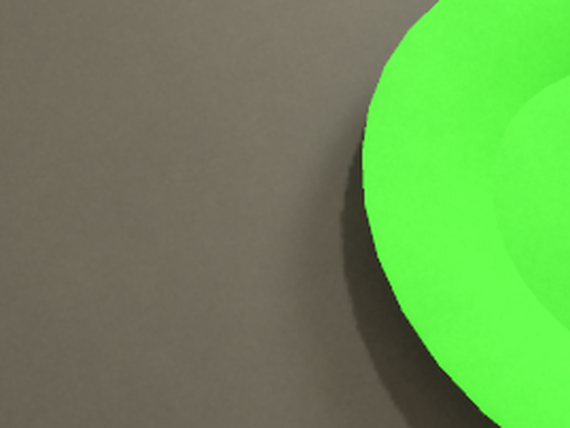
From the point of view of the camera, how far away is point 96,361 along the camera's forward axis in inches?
12.00

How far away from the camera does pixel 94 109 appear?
0.346 meters

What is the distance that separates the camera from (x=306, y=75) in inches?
14.24

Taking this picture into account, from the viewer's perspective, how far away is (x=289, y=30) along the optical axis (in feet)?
1.215

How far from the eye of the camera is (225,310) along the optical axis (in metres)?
0.316

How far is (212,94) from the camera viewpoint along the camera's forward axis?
1.161ft

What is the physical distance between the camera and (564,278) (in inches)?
12.93

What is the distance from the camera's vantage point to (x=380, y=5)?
1.247 feet
